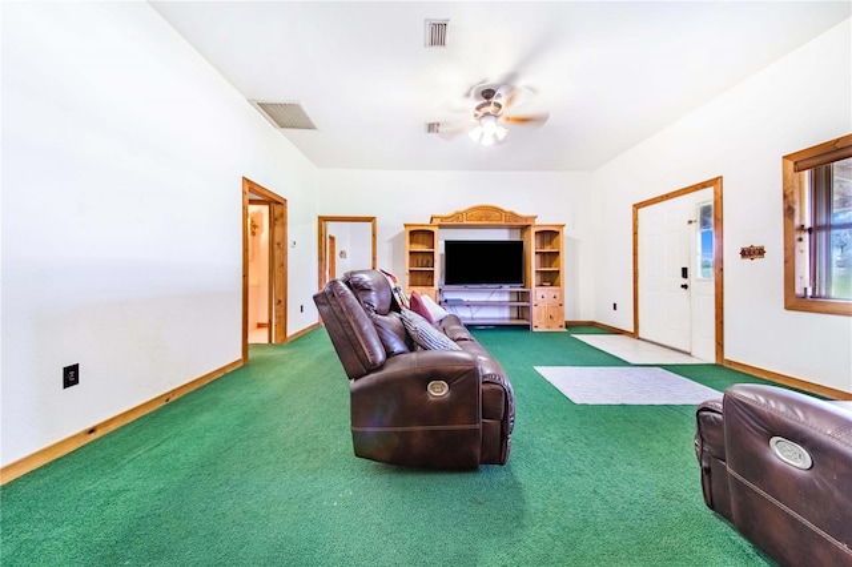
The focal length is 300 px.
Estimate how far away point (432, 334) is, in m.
1.659
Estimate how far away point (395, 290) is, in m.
2.172
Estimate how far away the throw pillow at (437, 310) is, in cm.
276.0
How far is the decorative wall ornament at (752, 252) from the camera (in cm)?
280.3
